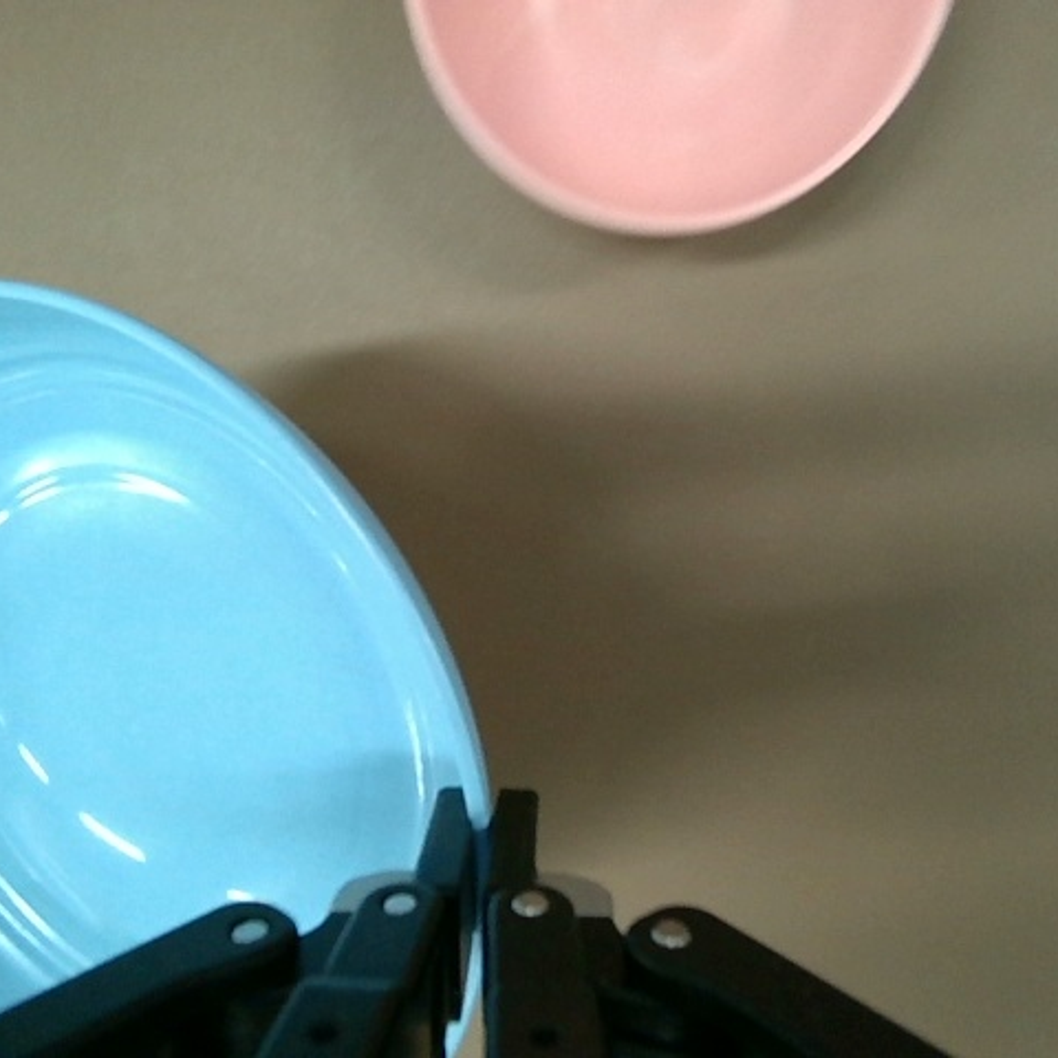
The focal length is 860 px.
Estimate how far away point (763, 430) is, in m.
0.283
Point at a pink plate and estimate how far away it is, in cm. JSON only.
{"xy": [642, 115], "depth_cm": 25.1}
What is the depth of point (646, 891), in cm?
32.8
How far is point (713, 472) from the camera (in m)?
0.287
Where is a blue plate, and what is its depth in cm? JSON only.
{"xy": [148, 684], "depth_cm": 16.0}
